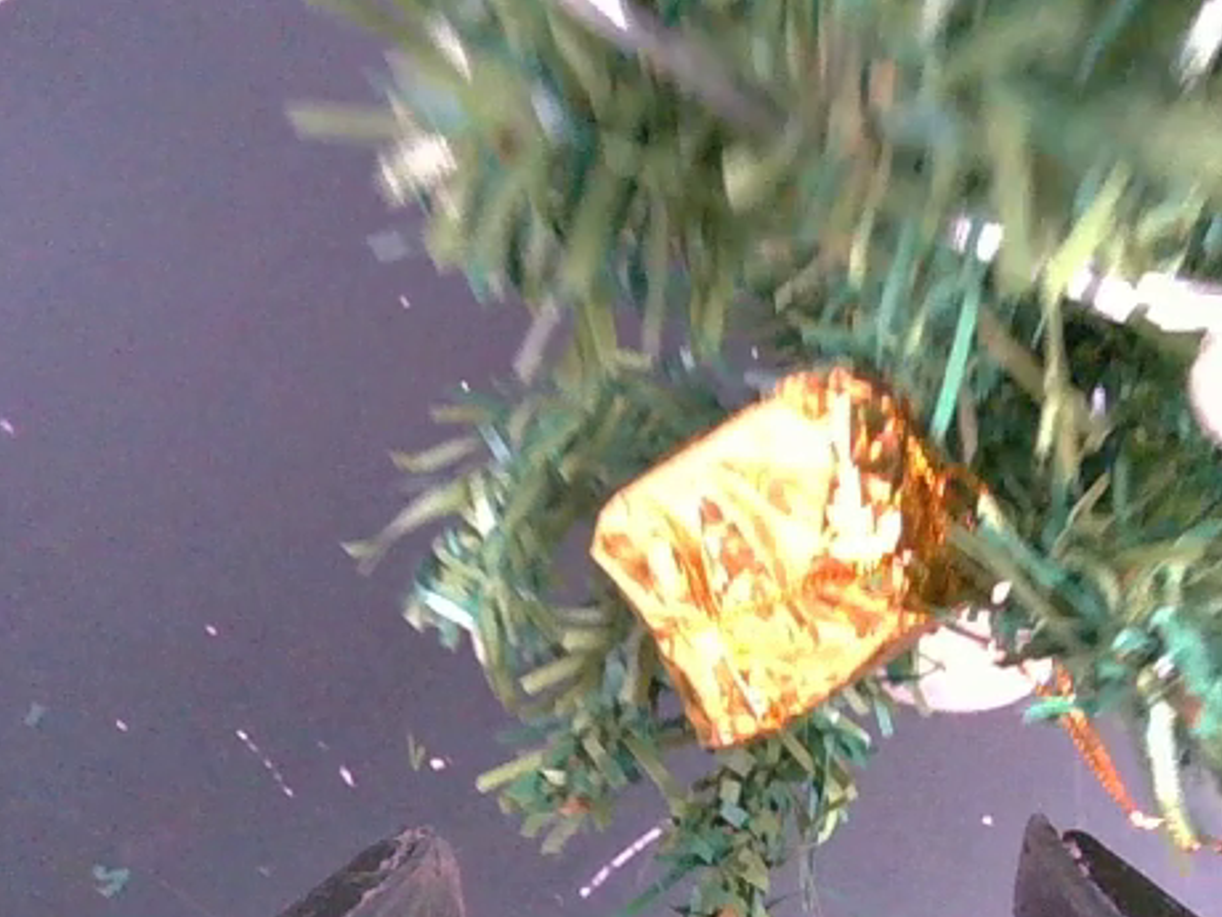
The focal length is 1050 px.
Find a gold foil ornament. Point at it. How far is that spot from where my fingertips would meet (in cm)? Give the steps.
Where the fingertips would meet: at (744, 884), depth ≈ 9.6 cm
Gold foil ornament: at (782, 556), depth ≈ 11.7 cm
Forward = object depth − fingertip depth = 11.7 − 9.6 = 2.1 cm
Right of the fingertips ≈ 0.4 cm
Down from the fingertips ≈ -2.9 cm
Straight-line distance = √(forward² + right² + down²) = √(2.1² + 0.4² + (-2.9)²) = 3.6 cm
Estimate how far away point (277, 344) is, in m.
0.410
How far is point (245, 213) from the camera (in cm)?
43.2
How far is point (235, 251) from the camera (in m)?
0.426
